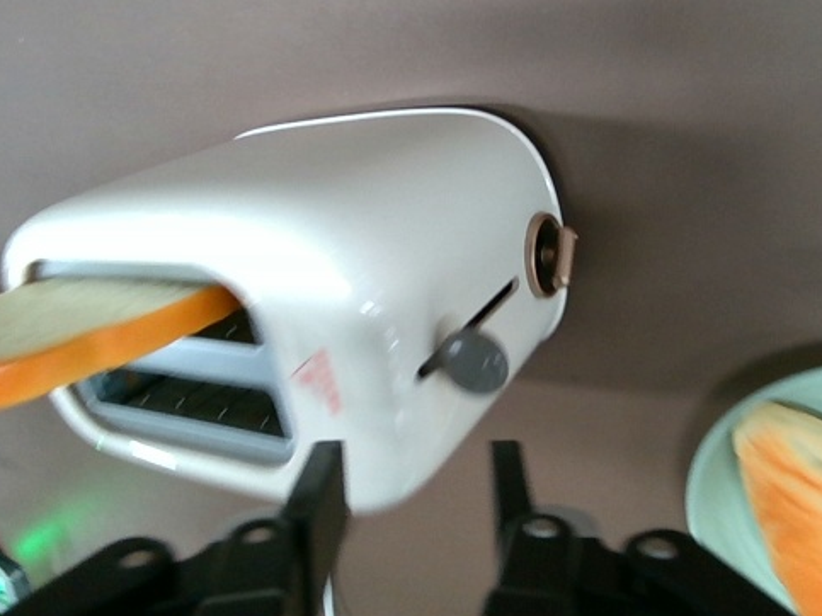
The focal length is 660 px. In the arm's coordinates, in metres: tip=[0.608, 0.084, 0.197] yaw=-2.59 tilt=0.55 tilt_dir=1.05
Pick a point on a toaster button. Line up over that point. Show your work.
Toaster button: pixel (473, 361)
Spot straight below the gripper: (636, 205)
Gap right in the image ≈ -0.015 m
Gap up in the image ≈ -0.012 m
Image right, in the arm's axes = (cos(yaw), sin(yaw)) = (cos(-2.59), sin(-2.59)) = (-0.852, -0.524)
Image up, in the arm's axes = (-sin(yaw), cos(yaw)) = (0.524, -0.852)
Move = gap right × image right + gap up × image up = -0.015 × (-0.852, -0.524) + (-0.012) × (0.524, -0.852) = (0.006, 0.018) m
Target = tip + move = (0.608, 0.084) + (0.006, 0.018) = (0.614, 0.102) m
Length of the move = √(0.006² + 0.018²) = 0.019 m
Lined up before moving (within 0.02 m)? 0.019 < 0.02, so yes
